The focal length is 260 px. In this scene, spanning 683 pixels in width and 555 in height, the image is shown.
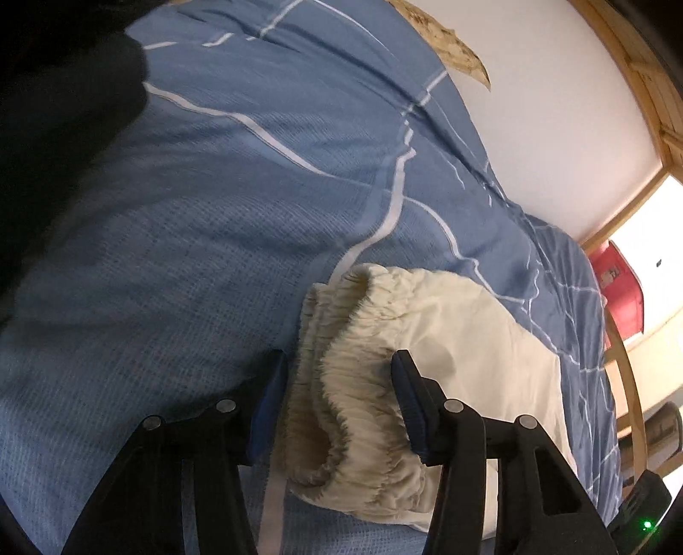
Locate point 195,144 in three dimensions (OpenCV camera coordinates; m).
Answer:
(-0.081, -0.082, 0.116)

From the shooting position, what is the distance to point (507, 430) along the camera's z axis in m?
0.063

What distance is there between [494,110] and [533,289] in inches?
29.33

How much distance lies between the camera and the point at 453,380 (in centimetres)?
14.2

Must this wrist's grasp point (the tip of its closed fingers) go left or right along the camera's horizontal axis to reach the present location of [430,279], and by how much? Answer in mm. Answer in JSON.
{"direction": "right", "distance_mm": 56}

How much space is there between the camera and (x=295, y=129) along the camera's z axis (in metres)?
0.167

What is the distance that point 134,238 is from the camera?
0.079 metres

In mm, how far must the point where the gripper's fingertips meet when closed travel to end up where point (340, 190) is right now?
100

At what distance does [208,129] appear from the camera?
0.414 ft

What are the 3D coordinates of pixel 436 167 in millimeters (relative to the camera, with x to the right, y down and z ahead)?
(127, -159, 296)

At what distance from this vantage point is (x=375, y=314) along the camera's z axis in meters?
0.116

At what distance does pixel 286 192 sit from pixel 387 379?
0.345 feet

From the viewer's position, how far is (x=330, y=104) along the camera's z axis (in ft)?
0.729

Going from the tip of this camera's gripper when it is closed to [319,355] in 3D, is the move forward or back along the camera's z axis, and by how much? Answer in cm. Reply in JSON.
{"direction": "back", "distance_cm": 2.5}

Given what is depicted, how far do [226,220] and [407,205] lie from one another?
0.125 metres

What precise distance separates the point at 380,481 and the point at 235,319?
80 mm

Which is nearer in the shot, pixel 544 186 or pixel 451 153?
pixel 451 153

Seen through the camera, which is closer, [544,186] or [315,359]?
[315,359]

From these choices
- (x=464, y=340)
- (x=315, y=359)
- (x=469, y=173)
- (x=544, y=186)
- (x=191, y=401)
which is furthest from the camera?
(x=544, y=186)

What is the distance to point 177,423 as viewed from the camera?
0.062 metres

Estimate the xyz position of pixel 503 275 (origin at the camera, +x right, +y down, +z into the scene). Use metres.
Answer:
(0.209, -0.020, 0.286)

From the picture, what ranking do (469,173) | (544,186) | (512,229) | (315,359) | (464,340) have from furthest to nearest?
1. (544,186)
2. (469,173)
3. (512,229)
4. (464,340)
5. (315,359)

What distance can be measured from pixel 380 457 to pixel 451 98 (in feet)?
2.283

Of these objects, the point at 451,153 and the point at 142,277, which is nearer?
the point at 142,277

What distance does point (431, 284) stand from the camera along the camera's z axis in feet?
0.502

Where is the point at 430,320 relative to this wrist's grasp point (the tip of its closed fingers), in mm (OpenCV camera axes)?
(53, -17, 15)

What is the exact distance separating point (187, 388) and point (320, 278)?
0.264 feet
